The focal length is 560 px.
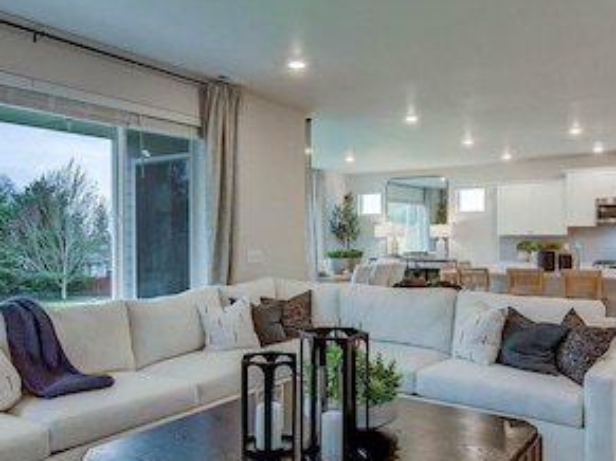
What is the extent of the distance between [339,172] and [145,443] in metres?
9.61

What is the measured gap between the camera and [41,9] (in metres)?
3.54

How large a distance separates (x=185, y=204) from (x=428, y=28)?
8.88 feet

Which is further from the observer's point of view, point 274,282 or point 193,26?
point 274,282

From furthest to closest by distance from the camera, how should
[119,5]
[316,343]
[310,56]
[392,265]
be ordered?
[392,265]
[310,56]
[119,5]
[316,343]

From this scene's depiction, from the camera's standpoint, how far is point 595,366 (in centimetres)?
318

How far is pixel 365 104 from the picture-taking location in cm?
595

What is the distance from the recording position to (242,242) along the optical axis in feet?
17.7

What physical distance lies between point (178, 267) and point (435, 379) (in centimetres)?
266

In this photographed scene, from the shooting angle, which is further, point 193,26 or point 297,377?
point 193,26

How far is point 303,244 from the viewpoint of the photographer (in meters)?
6.22

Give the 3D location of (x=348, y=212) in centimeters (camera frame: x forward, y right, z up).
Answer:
(1157, 84, 36)

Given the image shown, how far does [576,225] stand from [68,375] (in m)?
8.34

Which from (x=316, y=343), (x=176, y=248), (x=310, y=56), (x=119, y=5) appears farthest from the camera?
(x=176, y=248)

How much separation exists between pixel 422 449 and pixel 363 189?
32.1 ft

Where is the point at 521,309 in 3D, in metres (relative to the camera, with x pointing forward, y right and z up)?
(3.85, 1.48, -0.55)

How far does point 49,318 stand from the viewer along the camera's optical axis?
3.35 m

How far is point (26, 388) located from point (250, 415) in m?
1.40

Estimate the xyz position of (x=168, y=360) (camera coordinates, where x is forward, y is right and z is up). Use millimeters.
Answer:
(3954, -973, -915)

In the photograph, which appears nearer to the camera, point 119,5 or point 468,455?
point 468,455

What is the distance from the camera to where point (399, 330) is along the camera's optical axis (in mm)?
4419

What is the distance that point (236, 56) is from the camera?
4.40 m

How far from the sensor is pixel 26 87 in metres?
3.87
